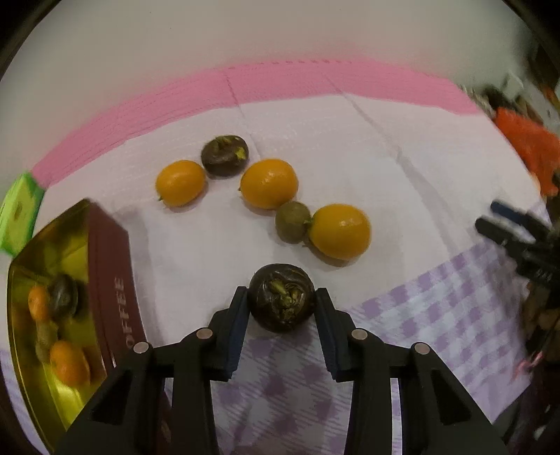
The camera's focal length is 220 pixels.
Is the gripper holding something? Yes, the gripper is holding a dark round object.
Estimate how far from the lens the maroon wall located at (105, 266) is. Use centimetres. 11.8
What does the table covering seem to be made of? It seems to be made of fabric.
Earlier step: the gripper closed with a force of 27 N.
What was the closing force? The gripper closed with a force of 27 N.
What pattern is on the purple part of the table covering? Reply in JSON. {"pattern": "checkered"}
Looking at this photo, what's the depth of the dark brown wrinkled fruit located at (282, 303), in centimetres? 10.7
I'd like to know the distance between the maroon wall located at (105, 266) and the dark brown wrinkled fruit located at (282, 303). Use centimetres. 13.0
